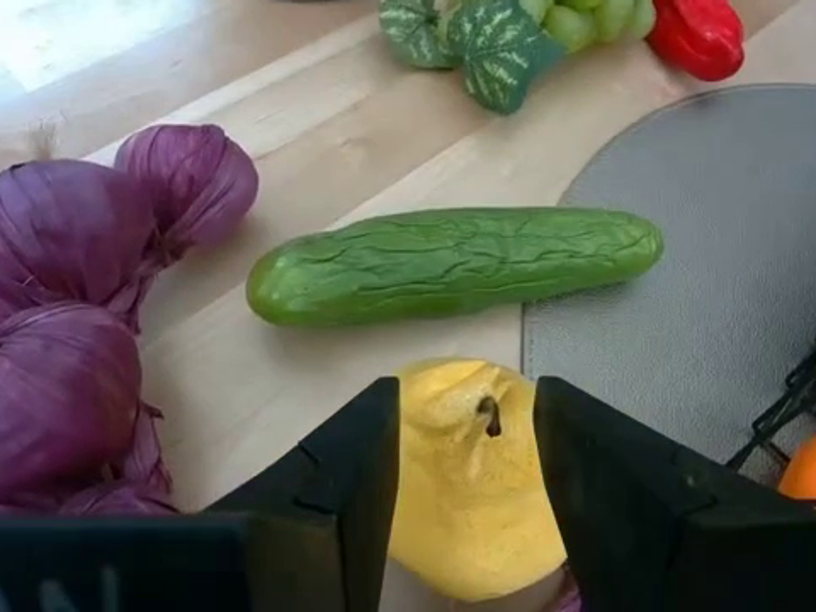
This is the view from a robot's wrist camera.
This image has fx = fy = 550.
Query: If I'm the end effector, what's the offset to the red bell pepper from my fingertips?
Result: right: 14.3 centimeters, then up: 9.4 centimeters, then forward: 23.1 centimeters
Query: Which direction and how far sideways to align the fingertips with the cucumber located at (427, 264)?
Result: left: 0.4 centimeters
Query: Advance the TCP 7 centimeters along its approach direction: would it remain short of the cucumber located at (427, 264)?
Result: yes
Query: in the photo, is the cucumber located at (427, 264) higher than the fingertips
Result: yes
